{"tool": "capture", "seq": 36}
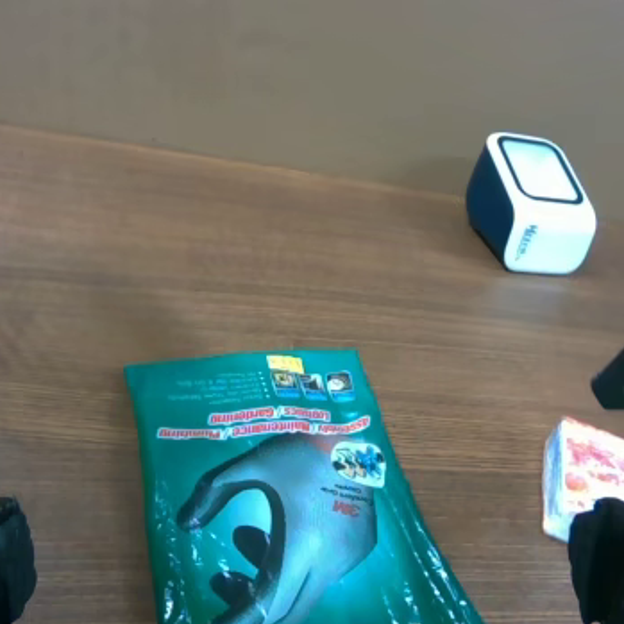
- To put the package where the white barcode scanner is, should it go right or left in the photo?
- right
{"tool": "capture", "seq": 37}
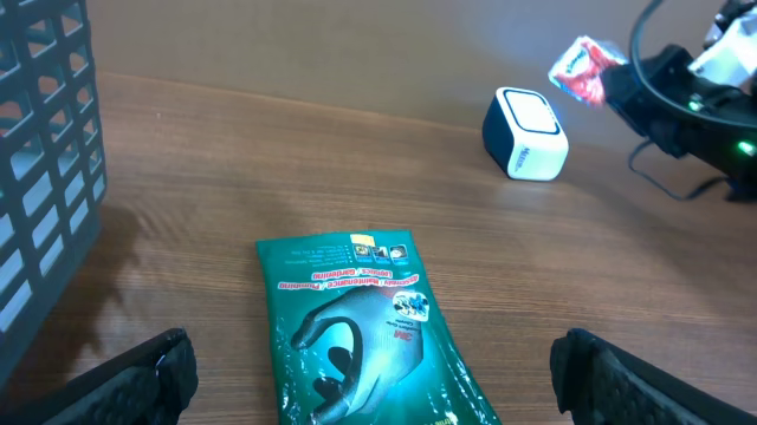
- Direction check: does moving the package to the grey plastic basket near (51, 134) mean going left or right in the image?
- left
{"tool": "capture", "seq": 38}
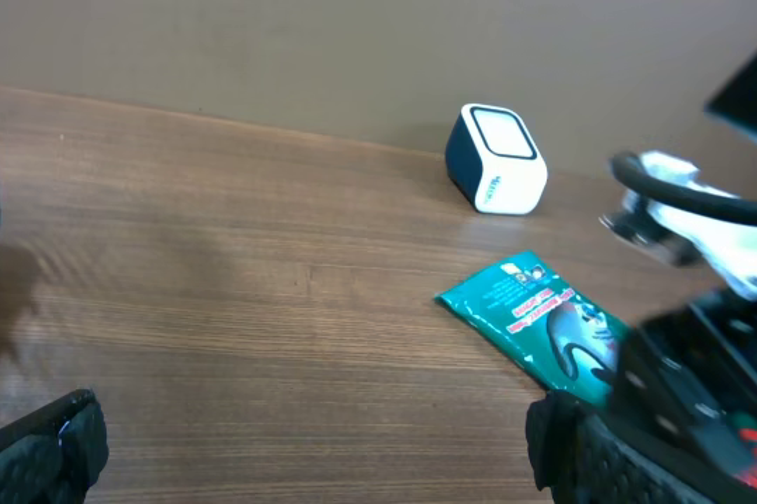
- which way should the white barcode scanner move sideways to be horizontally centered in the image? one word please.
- left
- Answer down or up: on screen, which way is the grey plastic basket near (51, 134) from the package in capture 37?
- up
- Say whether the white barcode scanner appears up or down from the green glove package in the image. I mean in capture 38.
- up
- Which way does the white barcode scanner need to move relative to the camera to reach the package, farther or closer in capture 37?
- closer
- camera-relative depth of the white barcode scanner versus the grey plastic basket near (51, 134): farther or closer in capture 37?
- farther
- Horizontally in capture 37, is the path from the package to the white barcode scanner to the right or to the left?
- right
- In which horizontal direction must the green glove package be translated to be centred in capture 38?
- left
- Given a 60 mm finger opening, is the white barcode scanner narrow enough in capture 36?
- nope
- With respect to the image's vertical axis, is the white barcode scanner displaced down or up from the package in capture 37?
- up
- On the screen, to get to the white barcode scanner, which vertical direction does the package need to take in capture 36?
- up
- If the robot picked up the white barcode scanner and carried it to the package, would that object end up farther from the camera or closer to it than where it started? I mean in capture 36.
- closer
